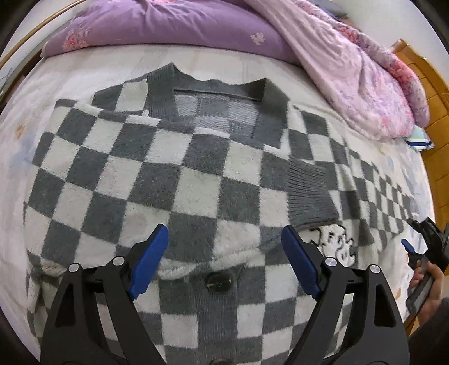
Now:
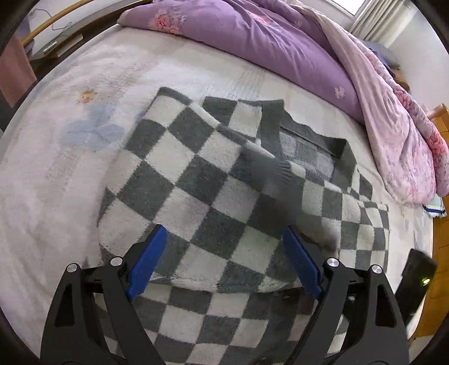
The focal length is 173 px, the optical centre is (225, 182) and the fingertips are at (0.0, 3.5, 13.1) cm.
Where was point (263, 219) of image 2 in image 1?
[145, 190]
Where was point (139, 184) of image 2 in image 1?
[39, 189]
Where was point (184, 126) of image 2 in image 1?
[70, 125]
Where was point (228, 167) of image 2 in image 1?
[108, 147]
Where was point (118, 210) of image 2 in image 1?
[30, 216]
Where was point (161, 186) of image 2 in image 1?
[54, 184]
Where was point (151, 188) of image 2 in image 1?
[47, 189]
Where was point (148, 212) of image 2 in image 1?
[48, 210]
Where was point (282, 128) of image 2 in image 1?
[178, 90]
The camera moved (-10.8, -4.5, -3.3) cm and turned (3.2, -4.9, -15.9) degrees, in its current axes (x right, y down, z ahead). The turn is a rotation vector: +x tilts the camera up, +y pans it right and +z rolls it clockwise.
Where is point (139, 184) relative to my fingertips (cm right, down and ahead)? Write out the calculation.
Same point in image 1: (39, 189)
Lens distortion: too large to triangulate
Estimated depth: about 16.1 cm
Right of the camera: about -8.7 cm
Down from the camera: about 0.2 cm
Offset = (right, down, depth) - fingertips = (-8.7, 0.2, 16.1) - (0.0, 3.5, 13.1) = (-8.7, -3.3, 3.0) cm
Would the fingertips close on that exact spot? no
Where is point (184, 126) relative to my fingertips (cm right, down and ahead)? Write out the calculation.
Same point in image 1: (70, 125)
Lens distortion: too large to triangulate
Estimated depth: about 19.6 cm
Right of the camera: about -4.9 cm
Down from the camera: about -6.8 cm
Offset = (right, down, depth) - fingertips = (-4.9, -6.8, 19.6) - (0.0, 3.5, 13.1) = (-4.9, -10.3, 6.5) cm
Would the fingertips close on that exact spot? no
